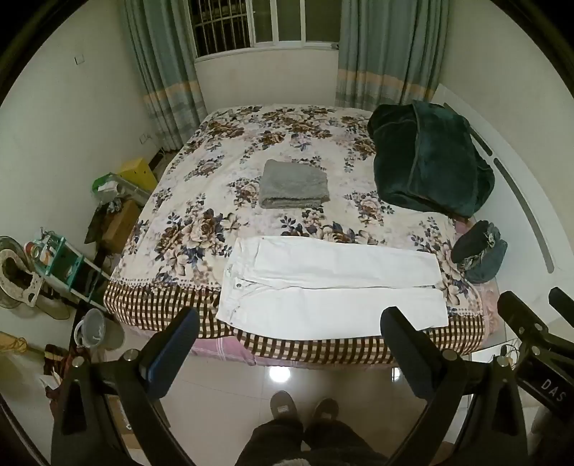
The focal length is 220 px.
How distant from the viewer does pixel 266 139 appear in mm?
1350

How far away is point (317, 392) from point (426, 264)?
2.872 feet

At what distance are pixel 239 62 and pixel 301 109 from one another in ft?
2.78

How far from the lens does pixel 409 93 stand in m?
1.47

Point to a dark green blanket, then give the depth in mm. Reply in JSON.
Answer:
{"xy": [431, 161], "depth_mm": 880}

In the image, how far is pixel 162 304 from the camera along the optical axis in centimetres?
78.1

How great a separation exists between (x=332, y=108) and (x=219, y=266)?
1553 millimetres

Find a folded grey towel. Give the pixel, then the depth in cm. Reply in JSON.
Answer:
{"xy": [292, 185], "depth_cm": 98.7}

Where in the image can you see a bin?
(90,328)

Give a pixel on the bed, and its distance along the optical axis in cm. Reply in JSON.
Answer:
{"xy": [201, 201], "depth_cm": 107.4}

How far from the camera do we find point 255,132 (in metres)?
1.42

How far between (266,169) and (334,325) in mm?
790

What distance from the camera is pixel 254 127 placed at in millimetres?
1456

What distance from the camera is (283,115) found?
60.53 inches

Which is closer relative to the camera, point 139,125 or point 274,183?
point 274,183

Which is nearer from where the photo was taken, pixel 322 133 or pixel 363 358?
pixel 363 358

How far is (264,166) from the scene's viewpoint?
1.08 meters

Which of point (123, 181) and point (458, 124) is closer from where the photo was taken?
point (458, 124)

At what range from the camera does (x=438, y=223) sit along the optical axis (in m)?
0.97

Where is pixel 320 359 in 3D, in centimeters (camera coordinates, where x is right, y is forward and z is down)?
(10.9, 69.5, 41.3)

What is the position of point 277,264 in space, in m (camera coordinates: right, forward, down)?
(-0.045, 0.862, 0.088)
